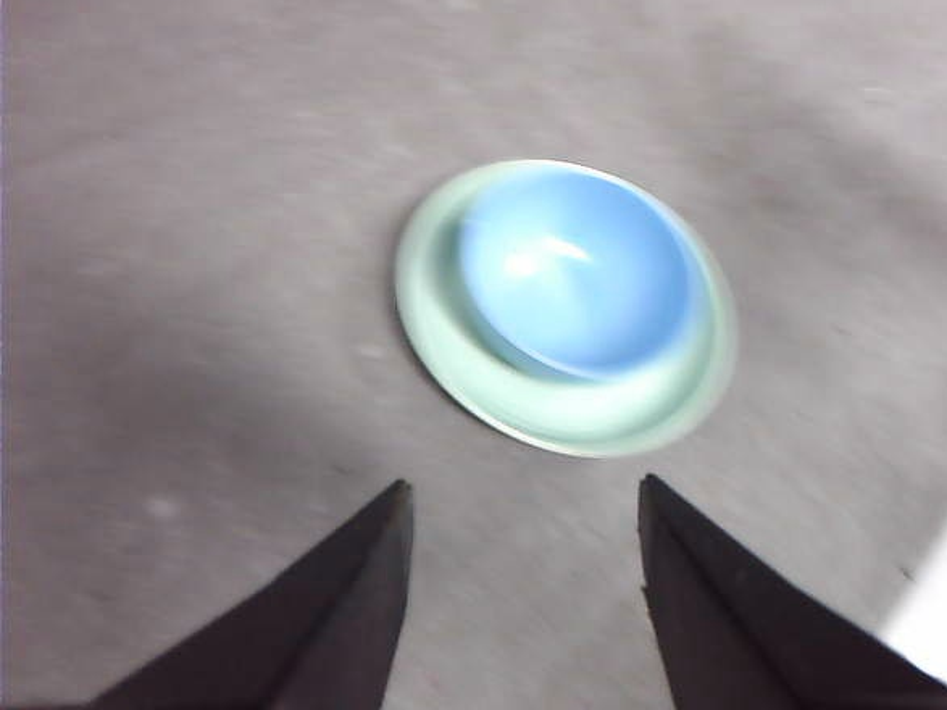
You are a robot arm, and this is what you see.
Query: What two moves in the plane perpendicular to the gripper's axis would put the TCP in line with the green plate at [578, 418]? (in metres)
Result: Move 0.028 metres to the right and 0.126 metres down.
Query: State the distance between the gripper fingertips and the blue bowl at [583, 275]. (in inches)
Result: Approximately 13.8 inches.
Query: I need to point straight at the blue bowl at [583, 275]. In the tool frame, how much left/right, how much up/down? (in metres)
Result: In the gripper's own frame, pointing the fingers straight at the blue bowl at [583, 275] calls for a shift of 0.034 metres to the right and 0.063 metres down.
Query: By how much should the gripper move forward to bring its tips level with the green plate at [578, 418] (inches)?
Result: Roughly 10.5 inches ahead of the tips.
